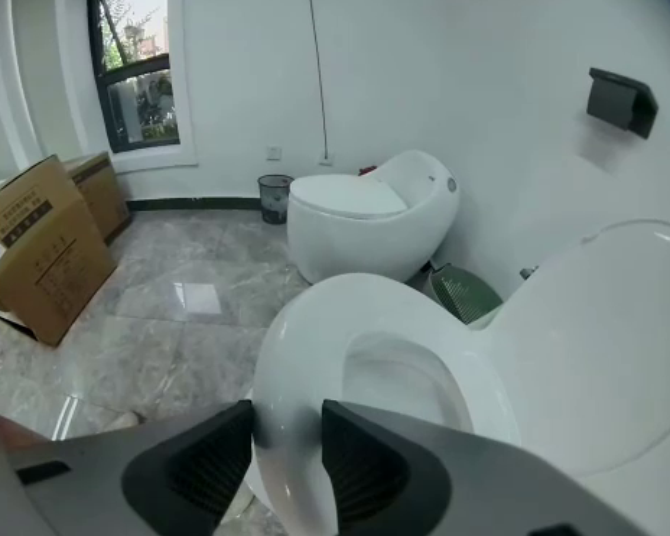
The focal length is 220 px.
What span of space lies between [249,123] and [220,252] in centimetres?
84.5

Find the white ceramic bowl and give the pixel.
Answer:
(400, 373)

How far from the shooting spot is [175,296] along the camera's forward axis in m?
0.842

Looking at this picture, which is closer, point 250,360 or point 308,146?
point 250,360

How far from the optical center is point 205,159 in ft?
4.213

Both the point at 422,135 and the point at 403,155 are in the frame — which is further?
the point at 422,135

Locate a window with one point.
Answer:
[139, 74]

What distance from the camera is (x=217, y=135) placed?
3.951 feet

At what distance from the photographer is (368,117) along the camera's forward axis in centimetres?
128.1

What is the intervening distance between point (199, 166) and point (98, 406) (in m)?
1.533

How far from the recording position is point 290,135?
4.273ft

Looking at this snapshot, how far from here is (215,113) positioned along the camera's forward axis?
1.116 metres

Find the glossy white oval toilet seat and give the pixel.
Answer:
(280, 350)

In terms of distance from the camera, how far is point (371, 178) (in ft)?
3.341

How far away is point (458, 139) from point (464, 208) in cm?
38.1

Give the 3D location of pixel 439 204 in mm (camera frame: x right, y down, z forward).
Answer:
(381, -232, 783)

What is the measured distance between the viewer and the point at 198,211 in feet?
4.758

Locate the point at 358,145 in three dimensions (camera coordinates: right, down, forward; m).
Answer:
(0.177, -0.805, 1.393)

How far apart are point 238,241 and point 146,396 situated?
0.969 metres

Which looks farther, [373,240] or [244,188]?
[244,188]
